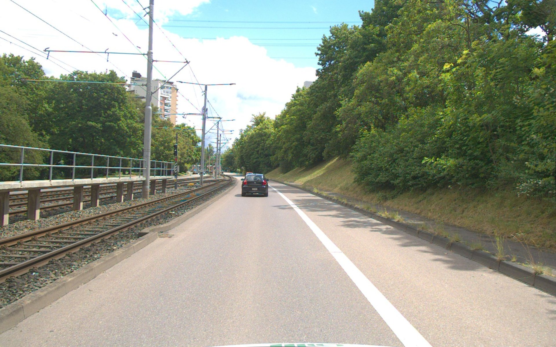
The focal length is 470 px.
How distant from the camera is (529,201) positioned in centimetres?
1136

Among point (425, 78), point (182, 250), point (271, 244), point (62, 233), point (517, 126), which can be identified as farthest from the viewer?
point (425, 78)

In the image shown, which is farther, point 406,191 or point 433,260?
point 406,191

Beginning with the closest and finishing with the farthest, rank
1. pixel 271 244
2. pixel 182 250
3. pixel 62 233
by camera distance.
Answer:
pixel 182 250 < pixel 271 244 < pixel 62 233

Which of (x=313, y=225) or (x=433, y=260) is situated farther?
(x=313, y=225)

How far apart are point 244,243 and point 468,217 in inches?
258

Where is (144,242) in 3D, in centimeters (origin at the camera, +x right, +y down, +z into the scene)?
(-278, 138, 945)

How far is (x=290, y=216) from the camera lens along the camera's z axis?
16556 mm

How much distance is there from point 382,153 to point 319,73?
113 feet

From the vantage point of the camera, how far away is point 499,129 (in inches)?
577

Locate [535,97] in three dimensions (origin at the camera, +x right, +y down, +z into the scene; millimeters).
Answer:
(6373, -1752, 11791)

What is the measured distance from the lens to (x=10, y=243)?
9.40 meters

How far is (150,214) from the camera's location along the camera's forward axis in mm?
16737

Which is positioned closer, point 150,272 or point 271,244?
point 150,272

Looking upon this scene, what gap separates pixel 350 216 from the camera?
669 inches

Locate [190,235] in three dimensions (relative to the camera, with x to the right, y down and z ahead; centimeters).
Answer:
(-224, 150, 1136)

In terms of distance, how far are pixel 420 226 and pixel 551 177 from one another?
3.19 m

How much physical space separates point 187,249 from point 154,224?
368cm

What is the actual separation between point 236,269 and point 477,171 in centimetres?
1021

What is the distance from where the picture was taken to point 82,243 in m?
9.29

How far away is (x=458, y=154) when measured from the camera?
604 inches

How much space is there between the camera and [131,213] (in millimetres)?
16843

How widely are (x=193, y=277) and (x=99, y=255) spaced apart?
2301 millimetres
